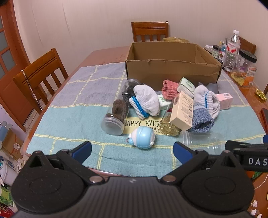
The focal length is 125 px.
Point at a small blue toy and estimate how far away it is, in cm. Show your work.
Pixel: (142, 139)
Opposite edges: (132, 131), (154, 142)
Span in pixels = √((154 − 132)² + (142 − 131)²) = 25 px
Physical span ≈ 4.8 cm
Depth = focal length × physical span / span in pixels = 125 × 4.8 / 25 = 24.0 cm
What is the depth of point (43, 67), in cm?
63.9
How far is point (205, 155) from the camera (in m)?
0.081
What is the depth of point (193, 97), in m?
0.289
